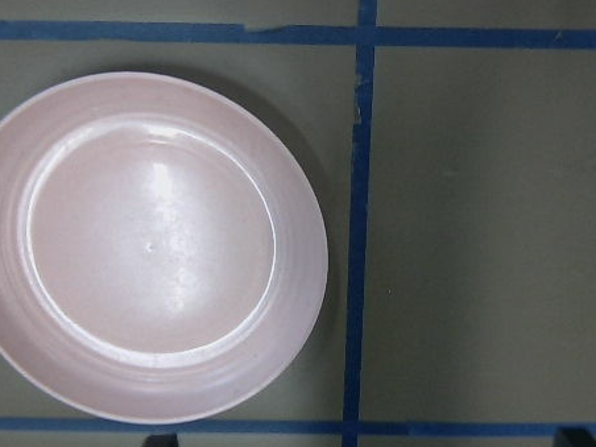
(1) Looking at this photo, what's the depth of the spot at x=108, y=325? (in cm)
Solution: Roughly 38.2 centimeters
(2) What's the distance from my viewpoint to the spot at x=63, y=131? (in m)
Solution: Roughly 0.340 meters
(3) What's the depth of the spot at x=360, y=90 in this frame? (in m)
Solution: Roughly 0.333 meters
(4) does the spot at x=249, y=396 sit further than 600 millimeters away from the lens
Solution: Nope
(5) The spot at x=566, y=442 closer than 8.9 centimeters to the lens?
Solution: Nope
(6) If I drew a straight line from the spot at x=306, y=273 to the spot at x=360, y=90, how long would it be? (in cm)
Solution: Roughly 11.0 centimeters
